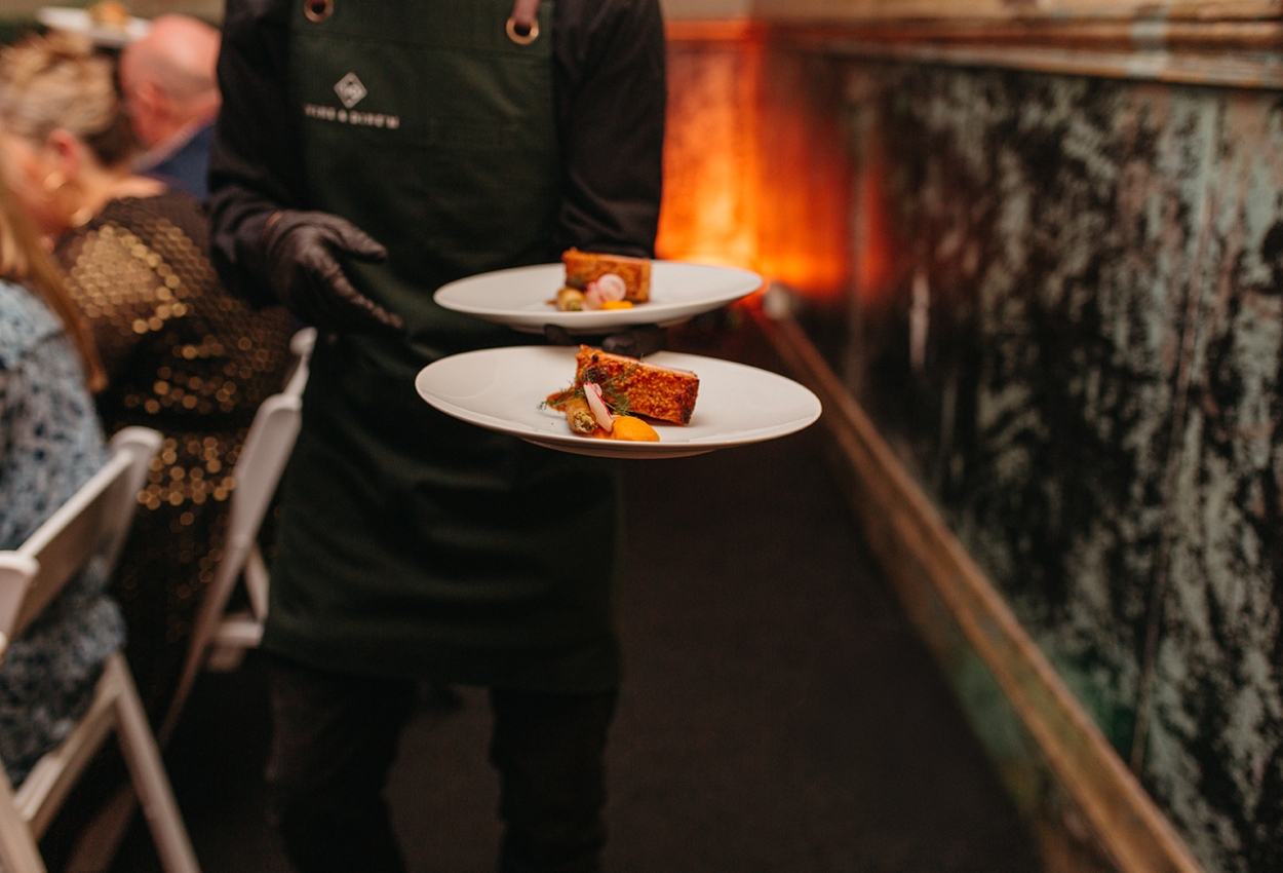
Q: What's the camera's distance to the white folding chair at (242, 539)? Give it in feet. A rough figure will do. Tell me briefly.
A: It's about 6 feet away.
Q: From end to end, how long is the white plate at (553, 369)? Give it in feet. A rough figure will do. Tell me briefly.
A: I'd say 1 foot.
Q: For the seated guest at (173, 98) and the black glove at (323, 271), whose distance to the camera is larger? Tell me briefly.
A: The seated guest is the farther one.
